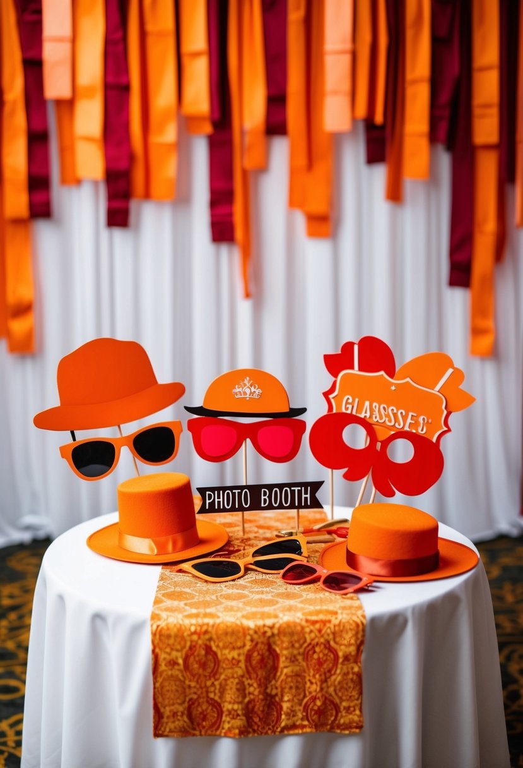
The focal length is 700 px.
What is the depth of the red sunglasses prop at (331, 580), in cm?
135.4
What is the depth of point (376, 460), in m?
1.527
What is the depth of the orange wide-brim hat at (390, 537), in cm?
136.8
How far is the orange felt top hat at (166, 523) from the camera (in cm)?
148.3
